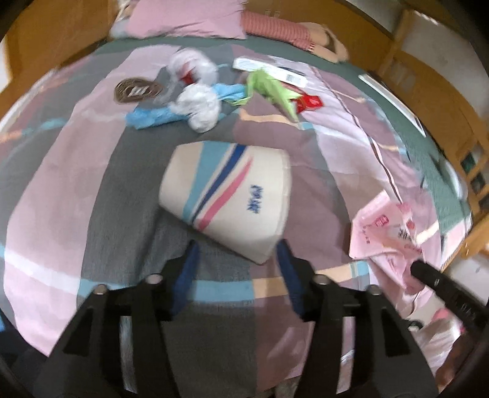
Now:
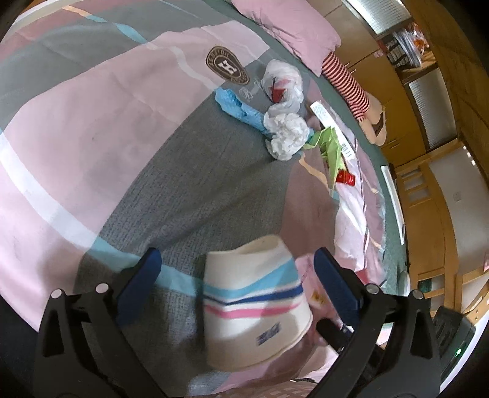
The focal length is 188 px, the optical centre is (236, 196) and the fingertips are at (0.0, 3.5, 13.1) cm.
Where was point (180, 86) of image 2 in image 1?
[99, 135]
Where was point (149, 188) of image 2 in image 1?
[99, 225]
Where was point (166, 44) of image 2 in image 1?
[78, 113]
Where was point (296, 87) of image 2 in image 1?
[200, 62]
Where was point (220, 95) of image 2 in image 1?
[132, 118]
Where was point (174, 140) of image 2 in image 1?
[106, 178]
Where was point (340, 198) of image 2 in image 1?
[313, 125]
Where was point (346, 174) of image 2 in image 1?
[303, 99]
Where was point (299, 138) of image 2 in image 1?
[208, 100]
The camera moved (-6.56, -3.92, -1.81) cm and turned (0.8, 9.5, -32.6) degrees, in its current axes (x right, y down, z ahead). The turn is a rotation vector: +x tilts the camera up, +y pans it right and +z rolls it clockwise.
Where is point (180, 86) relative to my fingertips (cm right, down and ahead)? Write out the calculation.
Same point in image 1: (99, 135)
Lens distortion: too large to triangulate
Depth ≈ 16.8 cm
Right of the camera ≈ -6.0 cm
Down from the camera ≈ -11.7 cm
Offset = (right, down, depth) - fingertips = (-6.0, -11.7, 16.8) - (0.0, 3.5, 13.1) = (-6.0, -15.2, 3.7) cm
Is that point where the fingertips would close? no
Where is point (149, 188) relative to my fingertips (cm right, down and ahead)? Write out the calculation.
Same point in image 1: (99, 225)
Lens distortion: too large to triangulate
Depth ≈ 12.2 cm
Right of the camera ≈ -6.1 cm
Down from the camera ≈ -0.6 cm
Offset = (right, down, depth) - fingertips = (-6.1, -0.6, 12.2) - (0.0, 3.5, 13.1) = (-6.1, -4.1, -0.9) cm
Is that point where the fingertips would close? no
